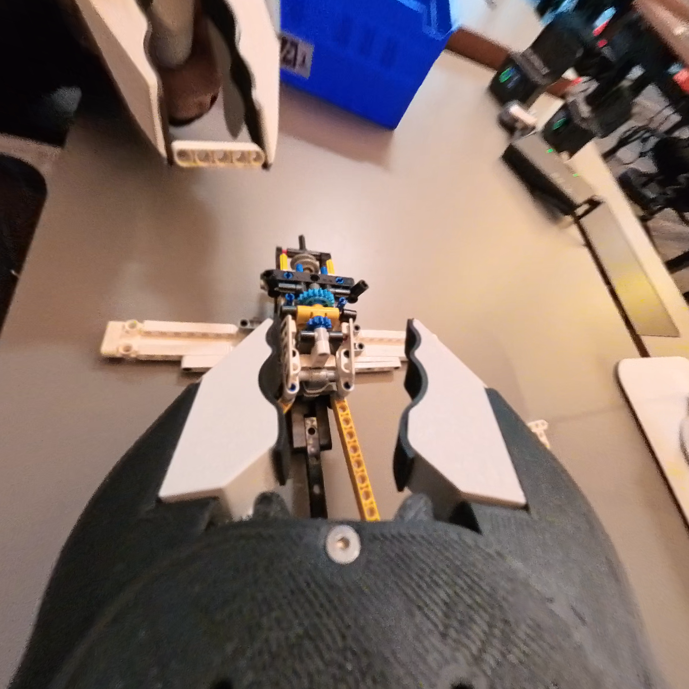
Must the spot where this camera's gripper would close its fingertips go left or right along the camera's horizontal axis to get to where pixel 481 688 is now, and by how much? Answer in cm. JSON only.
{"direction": "right", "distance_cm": 1.7}

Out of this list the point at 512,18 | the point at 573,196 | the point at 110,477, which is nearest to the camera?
the point at 110,477

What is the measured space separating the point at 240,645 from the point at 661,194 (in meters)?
2.011

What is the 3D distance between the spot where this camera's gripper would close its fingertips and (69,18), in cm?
27.9

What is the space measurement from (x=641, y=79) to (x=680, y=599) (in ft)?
8.237

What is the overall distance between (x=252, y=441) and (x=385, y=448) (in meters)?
0.153

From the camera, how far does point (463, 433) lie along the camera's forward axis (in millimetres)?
75

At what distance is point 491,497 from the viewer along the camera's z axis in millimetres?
61

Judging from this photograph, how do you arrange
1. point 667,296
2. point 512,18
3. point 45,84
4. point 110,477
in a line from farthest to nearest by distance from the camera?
point 512,18, point 667,296, point 45,84, point 110,477

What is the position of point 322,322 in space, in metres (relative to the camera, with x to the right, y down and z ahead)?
(-0.012, -0.012, 0.159)

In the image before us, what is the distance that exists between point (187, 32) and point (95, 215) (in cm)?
12.7

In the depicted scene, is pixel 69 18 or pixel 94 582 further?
pixel 69 18

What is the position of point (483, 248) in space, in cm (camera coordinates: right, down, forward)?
(15.9, -10.9, 33.1)

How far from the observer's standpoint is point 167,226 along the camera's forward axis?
0.712ft

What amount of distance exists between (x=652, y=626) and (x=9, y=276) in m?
0.563

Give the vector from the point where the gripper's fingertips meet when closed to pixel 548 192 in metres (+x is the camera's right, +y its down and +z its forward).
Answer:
(0.282, -0.195, 0.247)

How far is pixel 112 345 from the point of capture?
0.549 feet

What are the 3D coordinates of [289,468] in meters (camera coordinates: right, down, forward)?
(-0.035, 0.078, 0.183)

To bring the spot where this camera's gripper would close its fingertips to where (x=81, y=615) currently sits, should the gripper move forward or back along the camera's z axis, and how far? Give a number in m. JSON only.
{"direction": "back", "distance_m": 0.108}

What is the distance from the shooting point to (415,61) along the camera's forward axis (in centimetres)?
29.1

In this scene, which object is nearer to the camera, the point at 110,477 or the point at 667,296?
the point at 110,477

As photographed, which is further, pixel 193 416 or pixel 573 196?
pixel 573 196

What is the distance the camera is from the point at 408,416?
8.1 centimetres

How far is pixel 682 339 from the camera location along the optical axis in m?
0.395

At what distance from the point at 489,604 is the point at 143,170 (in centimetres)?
31.2

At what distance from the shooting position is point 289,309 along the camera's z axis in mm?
160

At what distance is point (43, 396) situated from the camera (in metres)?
0.157
